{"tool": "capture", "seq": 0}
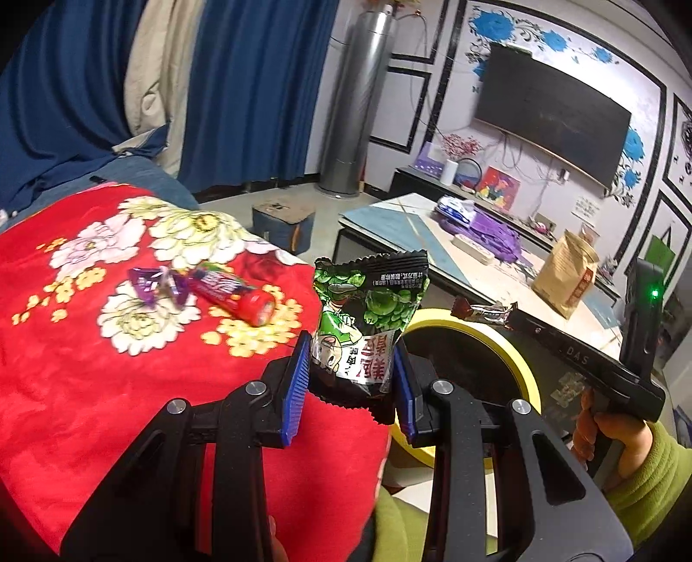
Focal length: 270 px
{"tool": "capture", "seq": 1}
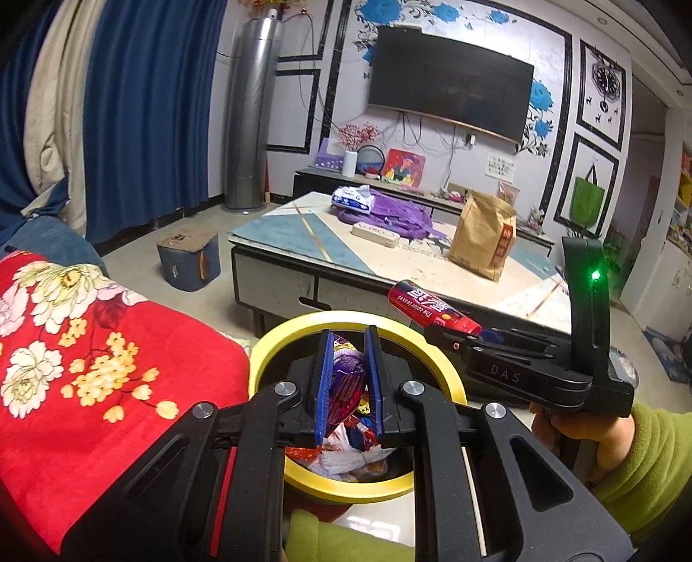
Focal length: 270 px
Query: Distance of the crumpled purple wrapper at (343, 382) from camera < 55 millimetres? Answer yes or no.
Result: no
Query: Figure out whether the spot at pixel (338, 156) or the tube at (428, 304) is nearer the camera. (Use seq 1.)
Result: the tube at (428, 304)
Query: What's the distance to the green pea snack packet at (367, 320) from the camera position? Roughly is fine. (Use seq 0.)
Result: 101 millimetres
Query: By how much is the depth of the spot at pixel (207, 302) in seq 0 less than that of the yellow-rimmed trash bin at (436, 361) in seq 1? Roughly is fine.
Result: 92 millimetres
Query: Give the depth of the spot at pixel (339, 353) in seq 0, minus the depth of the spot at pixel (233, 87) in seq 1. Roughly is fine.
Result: -1597 millimetres
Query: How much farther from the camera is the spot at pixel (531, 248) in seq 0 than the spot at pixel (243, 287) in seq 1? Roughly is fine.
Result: 621 millimetres
